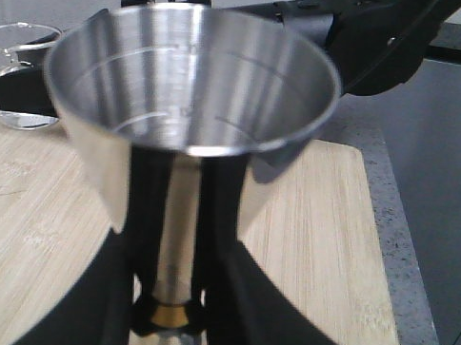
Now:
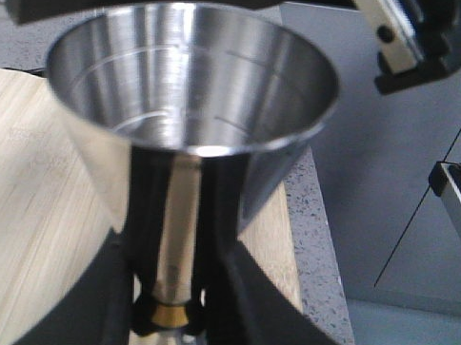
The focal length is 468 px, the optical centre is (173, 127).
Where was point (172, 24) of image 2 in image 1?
moved
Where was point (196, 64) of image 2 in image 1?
moved
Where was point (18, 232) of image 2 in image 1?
hidden
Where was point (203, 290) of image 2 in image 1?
on the gripper
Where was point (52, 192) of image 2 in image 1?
hidden
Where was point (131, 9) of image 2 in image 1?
moved
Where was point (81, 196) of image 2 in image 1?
hidden
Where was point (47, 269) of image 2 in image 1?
hidden
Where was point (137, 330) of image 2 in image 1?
on the gripper
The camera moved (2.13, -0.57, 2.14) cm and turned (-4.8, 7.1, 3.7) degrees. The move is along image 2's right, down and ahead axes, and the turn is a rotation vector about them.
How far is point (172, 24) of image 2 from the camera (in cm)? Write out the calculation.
Same point in image 1: it moved, so can't triangulate
Depth by eye: about 11.2 cm
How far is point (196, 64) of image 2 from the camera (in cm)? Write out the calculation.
Same point in image 1: it moved, so can't triangulate
Depth by eye: about 11.6 cm
